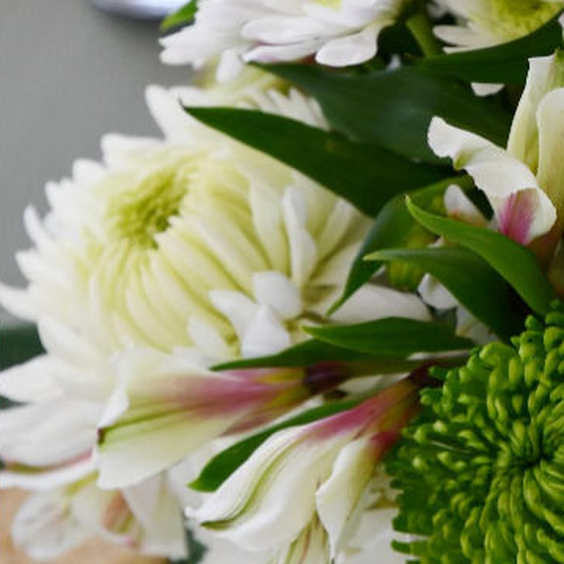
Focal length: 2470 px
Q: depth of the green leaf at (321, 156)
[millimeters] Format: JSON
A: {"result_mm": 524}
Q: Could you estimate how far point (498, 303) is from the camera? [millimeters] Format: JSON
A: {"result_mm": 488}
Q: How far is point (211, 380) from me, looking through this camera? [millimeters] Format: JSON
A: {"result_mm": 505}
Q: Point (260, 282) — depth? [millimeters] Format: JSON
A: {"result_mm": 519}
Q: If I'm looking through this camera, how far away is point (355, 179)? [millimeters] Format: JSON
A: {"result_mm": 525}
